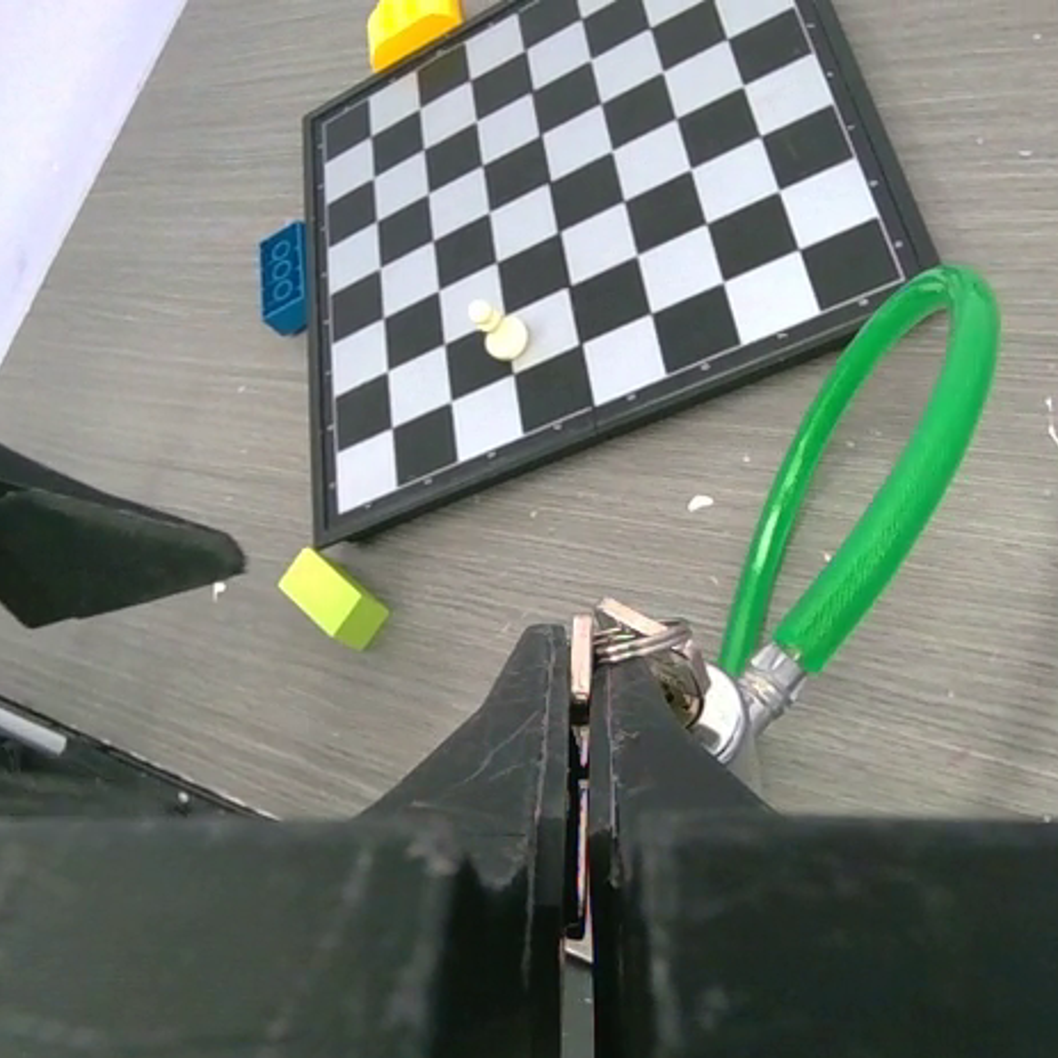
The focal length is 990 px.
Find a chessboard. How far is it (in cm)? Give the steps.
Pixel: (615, 170)
Edge pixels: (311, 320), (866, 97)
Apparent size = √((866 − 311)² + (320 − 97)²) = 598 px
Actual size ≈ 31.2 cm
Distance from the camera = focal length × actual size / apparent size = 990 × 31.2 / 598 = 51.7 cm
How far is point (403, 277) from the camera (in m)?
0.533
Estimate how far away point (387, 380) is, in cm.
51.0
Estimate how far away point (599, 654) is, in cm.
13.4
